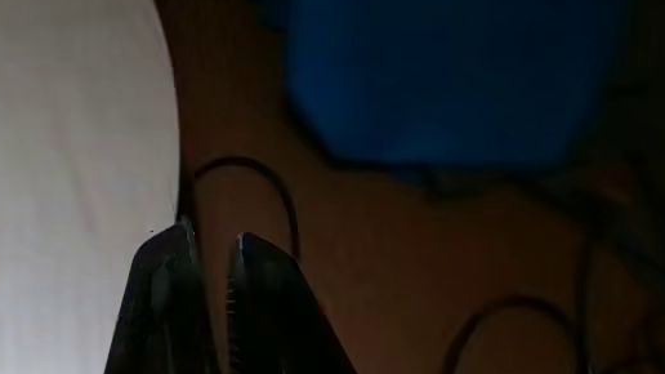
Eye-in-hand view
> The surface at (647, 365) from the surface at (633, 284), distance?
(A) 0.07 meters
(B) 0.02 meters
(C) 0.04 meters
(A) 0.07 meters
> What's the distance to the surface at (633, 284) from the camera position?
(A) 3.93 meters
(B) 0.79 meters
(C) 2.31 meters
(D) 1.35 meters
(B) 0.79 meters
> please estimate depth for the surface at (413, 302)
(A) 0.36 meters
(B) 0.17 meters
(C) 0.74 meters
(C) 0.74 meters
> Is the surface at (626, 101) less than 2 meters from the camera?
(A) No
(B) Yes
(B) Yes
> Where along the depth axis is the surface at (594, 332), counting from the camera?
(A) 0.77 meters
(B) 1.24 meters
(A) 0.77 meters
